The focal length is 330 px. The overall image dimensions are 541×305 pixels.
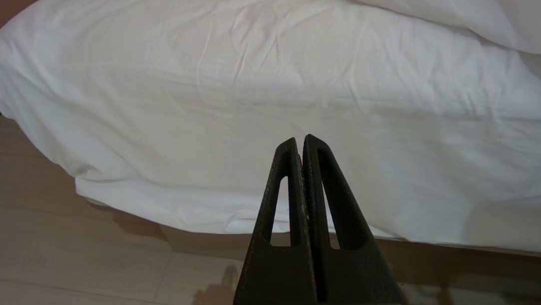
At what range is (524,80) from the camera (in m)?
0.353

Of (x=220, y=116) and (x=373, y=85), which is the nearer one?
(x=373, y=85)

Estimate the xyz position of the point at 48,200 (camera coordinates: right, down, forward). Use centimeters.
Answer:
(-64.6, 14.1, 93.7)

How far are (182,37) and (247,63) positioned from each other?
9.7 centimetres

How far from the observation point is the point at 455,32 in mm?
394

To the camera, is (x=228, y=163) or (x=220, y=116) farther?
(x=228, y=163)

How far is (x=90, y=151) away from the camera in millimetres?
504

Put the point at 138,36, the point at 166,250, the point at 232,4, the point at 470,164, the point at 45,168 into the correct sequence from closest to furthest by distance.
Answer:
the point at 470,164, the point at 138,36, the point at 232,4, the point at 166,250, the point at 45,168

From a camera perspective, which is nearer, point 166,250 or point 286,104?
point 286,104

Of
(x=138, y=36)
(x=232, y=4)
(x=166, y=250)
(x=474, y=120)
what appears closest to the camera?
(x=474, y=120)

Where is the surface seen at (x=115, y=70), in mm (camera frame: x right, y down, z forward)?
(-199, -105, 421)

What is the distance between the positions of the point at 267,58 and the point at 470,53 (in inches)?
9.21

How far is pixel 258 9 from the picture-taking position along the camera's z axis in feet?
1.488

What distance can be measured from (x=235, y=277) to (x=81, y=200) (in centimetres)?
51.8

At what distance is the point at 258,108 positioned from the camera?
15.81 inches

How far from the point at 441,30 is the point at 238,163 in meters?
0.312

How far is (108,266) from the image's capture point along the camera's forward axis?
79.3cm

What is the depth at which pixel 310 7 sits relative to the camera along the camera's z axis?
446 mm

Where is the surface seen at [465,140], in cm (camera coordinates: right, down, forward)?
(22.8, -1.4, 37.8)

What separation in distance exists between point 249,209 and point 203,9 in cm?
29.9

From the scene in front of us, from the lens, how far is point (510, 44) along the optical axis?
0.368 meters

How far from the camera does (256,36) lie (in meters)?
0.412

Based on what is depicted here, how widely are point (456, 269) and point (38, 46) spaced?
91.3 cm
